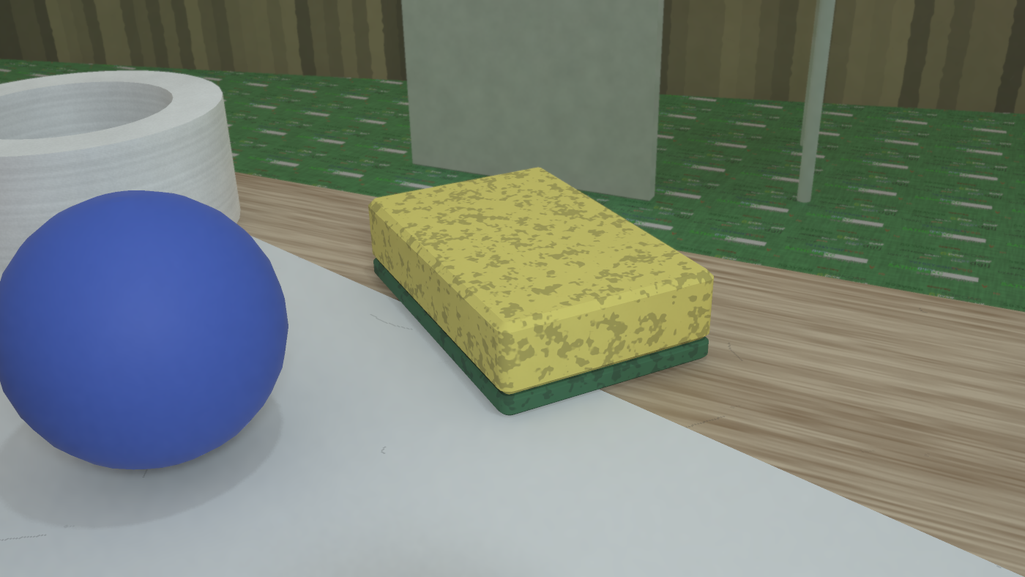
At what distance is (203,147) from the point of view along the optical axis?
35.0cm

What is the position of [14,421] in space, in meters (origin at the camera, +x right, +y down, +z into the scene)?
(-0.133, 0.036, 0.261)

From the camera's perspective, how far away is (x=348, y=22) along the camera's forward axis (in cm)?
298.7

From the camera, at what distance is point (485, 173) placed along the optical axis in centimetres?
222.4

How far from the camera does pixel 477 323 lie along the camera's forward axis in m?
0.26

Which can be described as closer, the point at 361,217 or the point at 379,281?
the point at 379,281

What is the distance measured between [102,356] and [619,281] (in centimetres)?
13.2

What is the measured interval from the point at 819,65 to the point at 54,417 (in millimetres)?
1906

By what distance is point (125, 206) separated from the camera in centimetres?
21.8

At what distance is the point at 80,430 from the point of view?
0.21m

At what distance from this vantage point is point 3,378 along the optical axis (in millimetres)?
214

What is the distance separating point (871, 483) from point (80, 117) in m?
0.33

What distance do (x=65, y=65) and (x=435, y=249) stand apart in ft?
11.27

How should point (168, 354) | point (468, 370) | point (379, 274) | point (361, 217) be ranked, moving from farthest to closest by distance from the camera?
point (361, 217) > point (379, 274) > point (468, 370) > point (168, 354)

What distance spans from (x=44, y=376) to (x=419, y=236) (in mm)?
121

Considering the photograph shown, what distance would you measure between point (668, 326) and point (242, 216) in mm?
197

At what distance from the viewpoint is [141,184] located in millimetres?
331

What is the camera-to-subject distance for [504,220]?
307mm

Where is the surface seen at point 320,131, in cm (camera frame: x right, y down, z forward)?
(-50.6, -41.3, 256.3)

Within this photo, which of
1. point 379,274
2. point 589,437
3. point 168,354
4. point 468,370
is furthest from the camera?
point 379,274

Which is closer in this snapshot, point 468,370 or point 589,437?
point 589,437

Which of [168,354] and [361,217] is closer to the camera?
[168,354]

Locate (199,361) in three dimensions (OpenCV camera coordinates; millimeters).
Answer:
(-67, 16, 210)
